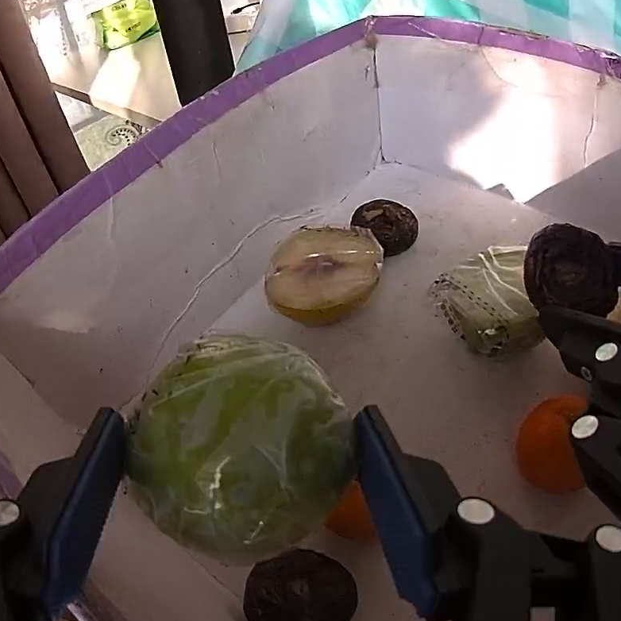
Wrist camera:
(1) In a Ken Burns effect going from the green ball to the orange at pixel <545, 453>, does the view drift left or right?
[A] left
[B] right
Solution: [B]
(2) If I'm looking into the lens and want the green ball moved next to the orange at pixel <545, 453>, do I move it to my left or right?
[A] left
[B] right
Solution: [A]
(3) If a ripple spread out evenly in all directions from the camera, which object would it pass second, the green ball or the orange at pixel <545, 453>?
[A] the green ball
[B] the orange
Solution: [B]
